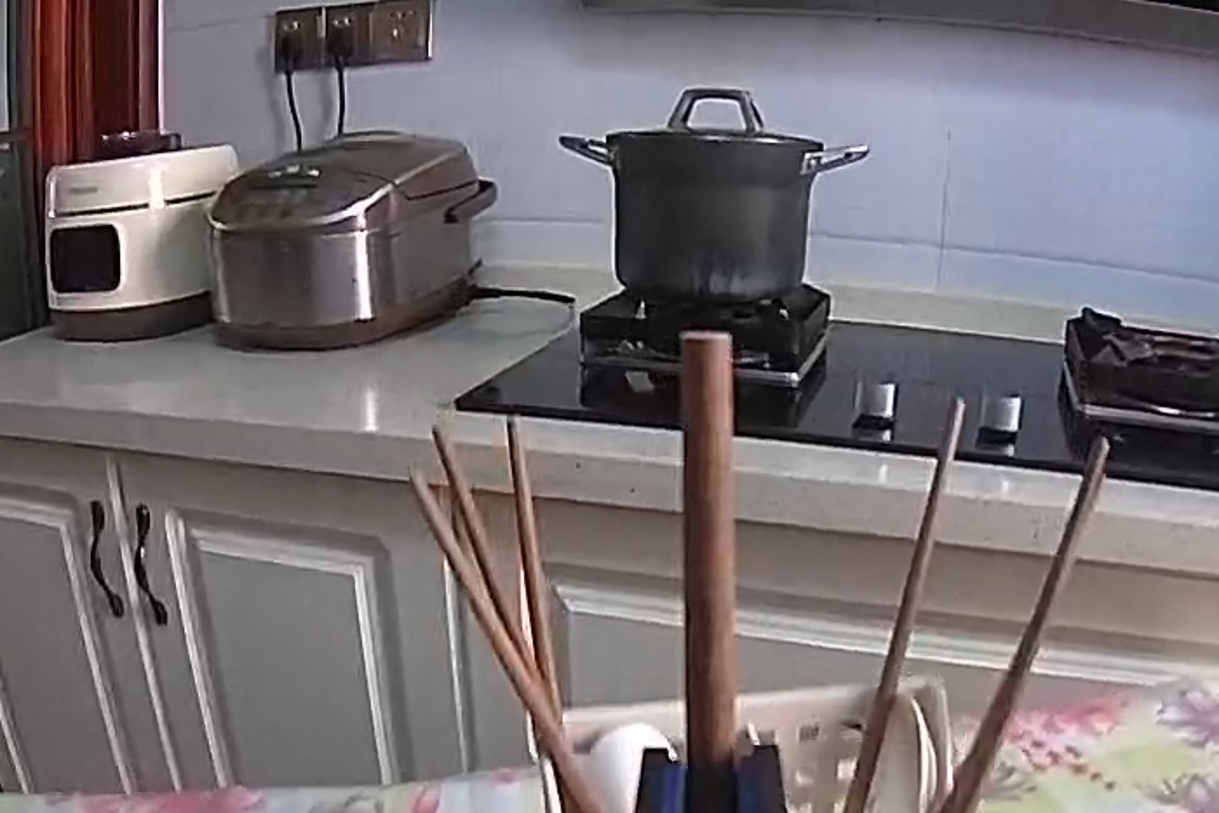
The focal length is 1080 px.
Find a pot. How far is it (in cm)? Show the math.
Position in the image: (711, 218)
Endpoints: (614, 236), (859, 146)
Size in pixels = √((859 − 614)² + (236 − 146)²) = 261 px
Physical size ≈ 24.7 cm
Depth = focal length × physical size ÷ size in pixels = 1080 × 24.7 ÷ 261 = 102.2 cm
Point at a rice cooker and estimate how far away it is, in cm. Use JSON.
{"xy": [129, 249], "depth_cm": 109.1}
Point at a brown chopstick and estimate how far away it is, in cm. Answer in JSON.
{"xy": [875, 721], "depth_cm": 37.9}
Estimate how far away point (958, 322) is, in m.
1.260
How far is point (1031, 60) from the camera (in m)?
1.141
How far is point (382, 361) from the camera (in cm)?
104.2
